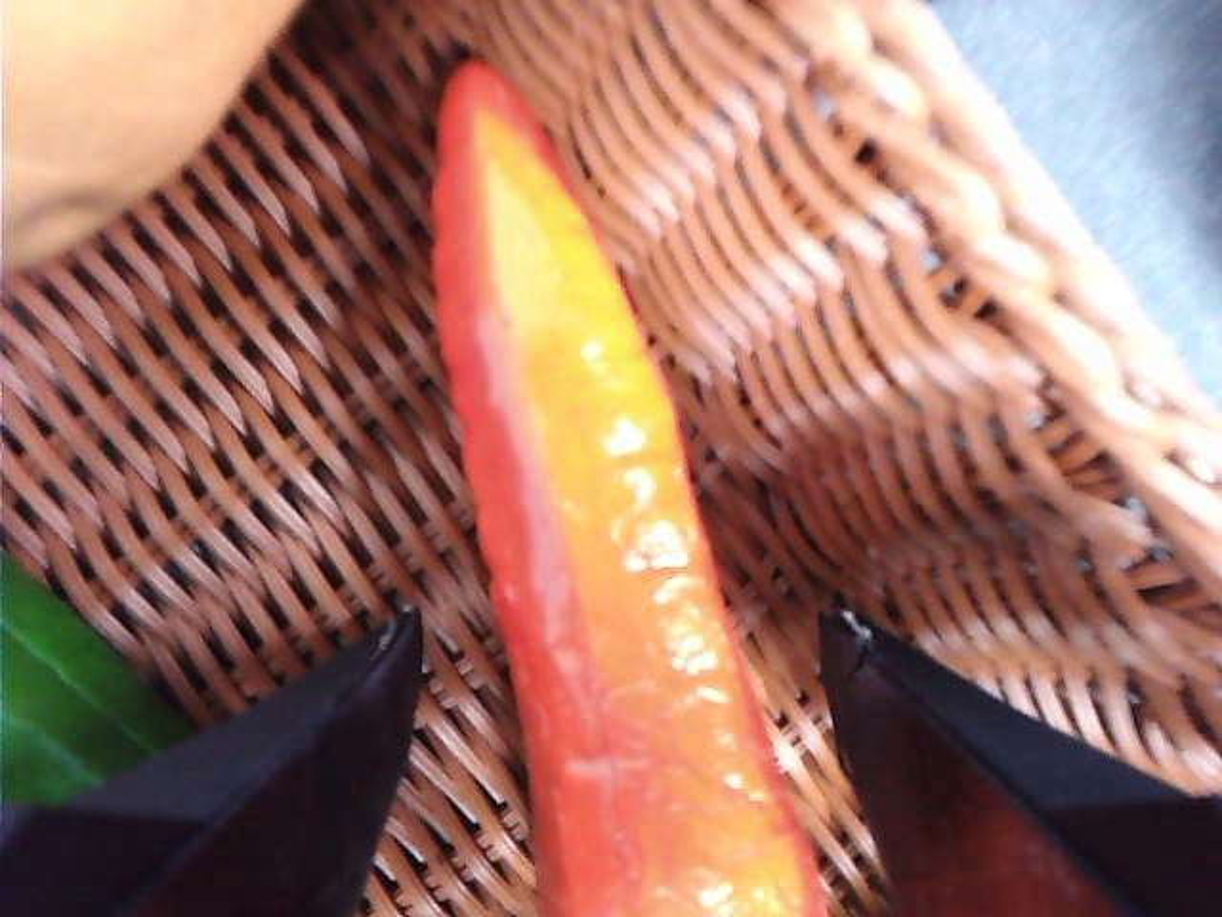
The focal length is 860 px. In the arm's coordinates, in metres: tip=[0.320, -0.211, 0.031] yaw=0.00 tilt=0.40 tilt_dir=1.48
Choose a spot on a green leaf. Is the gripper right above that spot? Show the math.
Green leaf: at (60, 690)
Where the gripper would land: (621, 621)
Error right in the image ≈ -0.074 m
Error up in the image ≈ -0.004 m
Image right, in the arm's axes = (cos(yaw), sin(yaw)) = (cos(0.00), sin(0.00)) = (1.000, 0.000)
Image up, in the arm's axes = (-sin(yaw), cos(yaw)) = (0.000, 1.000)
Move = error right × image right + error up × image up = -0.074 × (1.000, 0.000) + (-0.004) × (0.000, 1.000) = (-0.074, -0.004) m
New position = tip + move = (0.320, -0.211) + (-0.074, -0.004) = (0.246, -0.215) m
Distance to move = √((-0.074)² + (-0.004)²) = 0.074 m
Lined up (within 0.02 m)? 0.074 ≥ 0.02, so no
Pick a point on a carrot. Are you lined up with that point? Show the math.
Carrot: at (590, 574)
Where the gripper would land: (621, 621)
Error right in the image ≈ -0.005 m
Error up in the image ≈ 0.011 m
Image right, in the arm's axes = (cos(yaw), sin(yaw)) = (cos(0.00), sin(0.00)) = (1.000, 0.000)
Image up, in the arm's axes = (-sin(yaw), cos(yaw)) = (0.000, 1.000)
Move = error right × image right + error up × image up = -0.005 × (1.000, 0.000) + 0.011 × (0.000, 1.000) = (-0.005, 0.011) m
New position = tip + move = (0.320, -0.211) + (-0.005, 0.011) = (0.315, -0.200) m
Distance to move = √((-0.005)² + 0.011²) = 0.012 m
Lined up (within 0.02 m)? 0.012 < 0.02, so yes
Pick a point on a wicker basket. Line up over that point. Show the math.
Wicker basket: at (955, 383)
Where the gripper would land: (621, 621)
Error right in the image ≈ 0.039 m
Error up in the image ≈ 0.034 m
Image right, in the arm's axes = (cos(yaw), sin(yaw)) = (cos(0.00), sin(0.00)) = (1.000, 0.000)
Image up, in the arm's axes = (-sin(yaw), cos(yaw)) = (0.000, 1.000)
Move = error right × image right + error up × image up = 0.039 × (1.000, 0.000) + 0.034 × (0.000, 1.000) = (0.039, 0.034) m
New position = tip + move = (0.320, -0.211) + (0.039, 0.034) = (0.359, -0.177) m
Distance to move = √(0.039² + 0.034²) = 0.052 m
Lined up before the move (within 0.02 m)? 0.052 ≥ 0.02, so no
